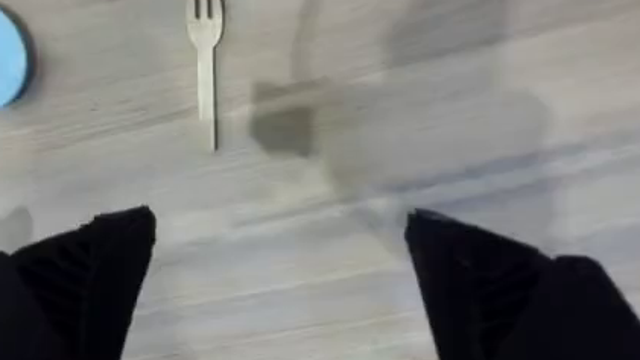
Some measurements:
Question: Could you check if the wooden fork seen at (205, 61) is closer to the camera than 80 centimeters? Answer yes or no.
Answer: Yes

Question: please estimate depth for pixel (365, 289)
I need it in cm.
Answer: 42.9

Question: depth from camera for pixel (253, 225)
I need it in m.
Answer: 0.418

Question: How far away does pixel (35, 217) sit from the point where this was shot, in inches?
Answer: 16.7

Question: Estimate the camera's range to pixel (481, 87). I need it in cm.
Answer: 38.5

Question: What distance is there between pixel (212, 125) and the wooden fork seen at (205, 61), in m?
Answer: 0.045

